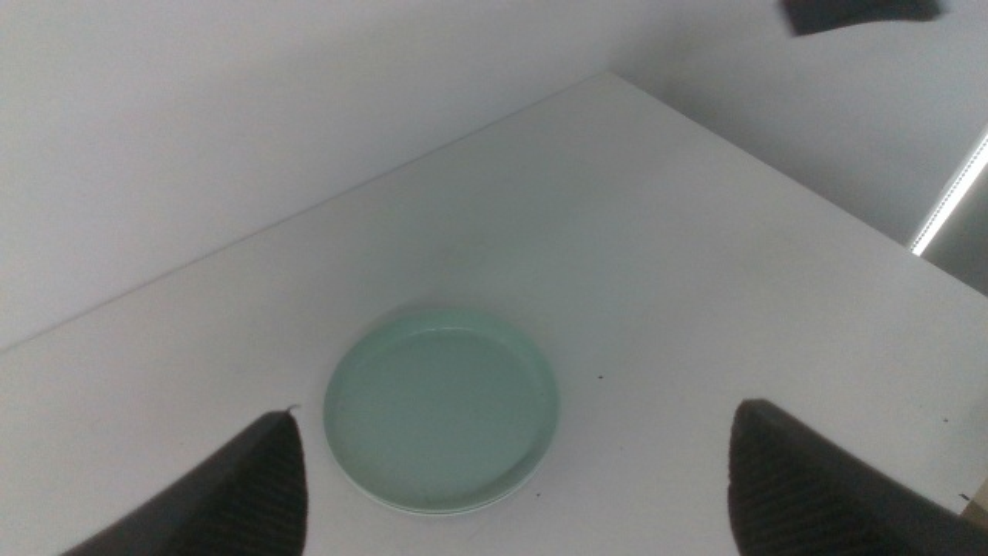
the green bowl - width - 18.9 cm.
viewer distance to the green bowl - 57.4 cm.
